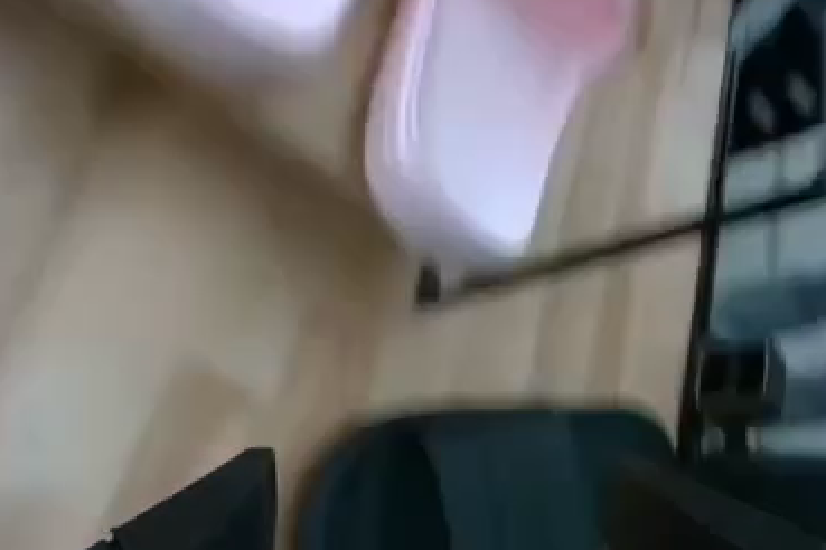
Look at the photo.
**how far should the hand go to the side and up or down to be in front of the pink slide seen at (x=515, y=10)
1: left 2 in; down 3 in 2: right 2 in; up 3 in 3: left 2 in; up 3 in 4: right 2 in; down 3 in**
2

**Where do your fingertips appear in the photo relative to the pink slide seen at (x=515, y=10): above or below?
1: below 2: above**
1

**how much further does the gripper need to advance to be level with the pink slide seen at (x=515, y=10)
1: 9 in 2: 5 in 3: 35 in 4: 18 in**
1

